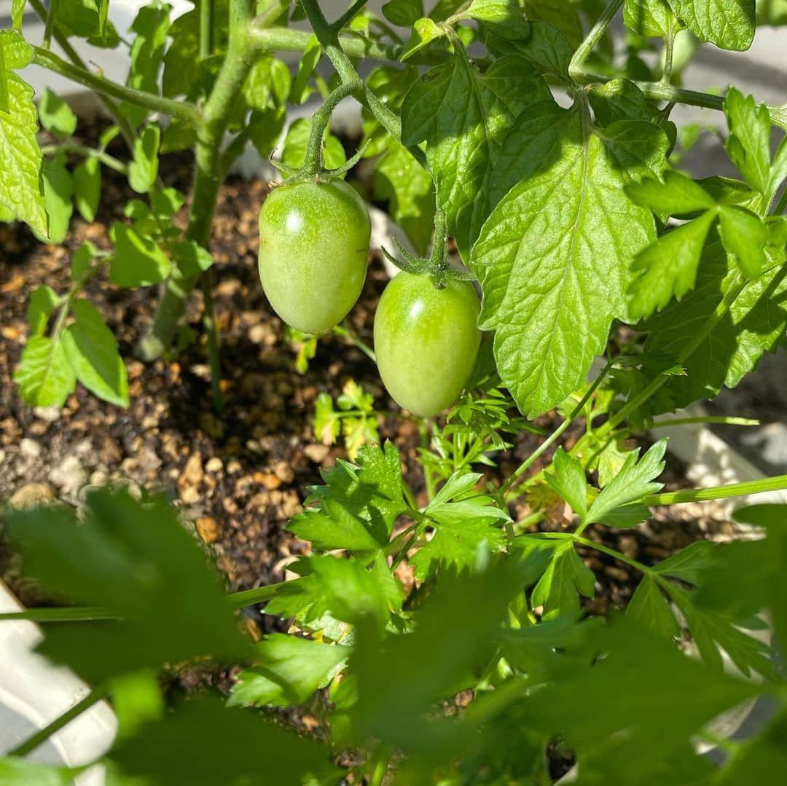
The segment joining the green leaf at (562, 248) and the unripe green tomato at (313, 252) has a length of 6 centimetres.
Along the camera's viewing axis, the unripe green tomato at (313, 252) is 28 centimetres out.
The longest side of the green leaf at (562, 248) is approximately 7 centimetres.
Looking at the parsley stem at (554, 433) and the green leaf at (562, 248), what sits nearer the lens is the green leaf.
